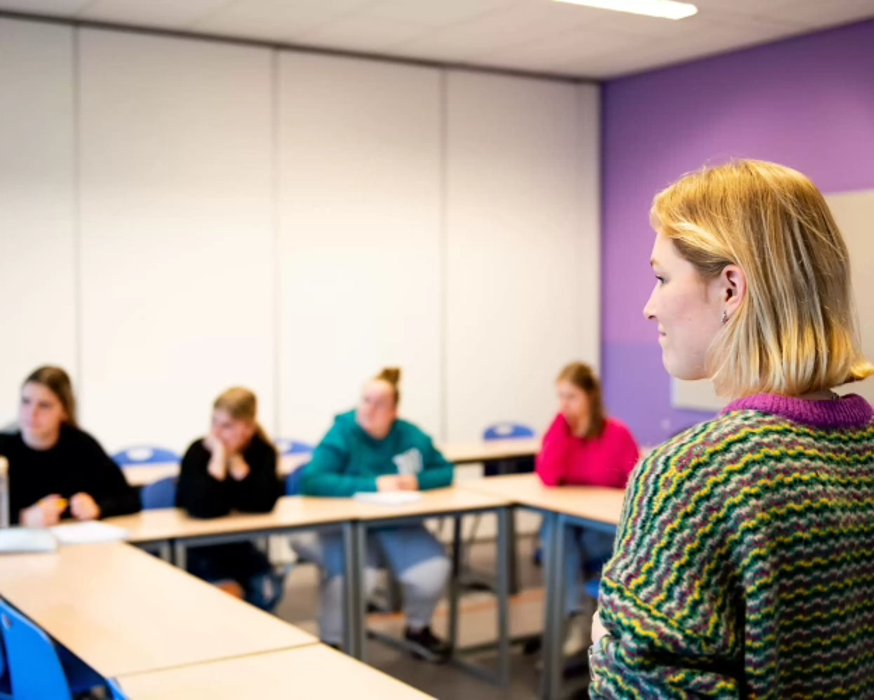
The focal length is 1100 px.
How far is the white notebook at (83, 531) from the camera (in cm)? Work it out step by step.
Edge pixels: (53, 534), (125, 530)
Actual span ≈ 24.8 cm
Span in pixels = √((125 − 53)² + (534 − 530)²) = 72 px
Depth = focal length × actual span ÷ span in pixels = 1100 × 24.8 ÷ 72 = 378.9 cm
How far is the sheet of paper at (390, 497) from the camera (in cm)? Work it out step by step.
Edge pixels: (352, 497), (420, 497)
Actual span ≈ 28.0 cm
Span in pixels = 420 − 352 = 68 px
Depth = focal length × actual span ÷ span in pixels = 1100 × 28.0 ÷ 68 = 452.9 cm
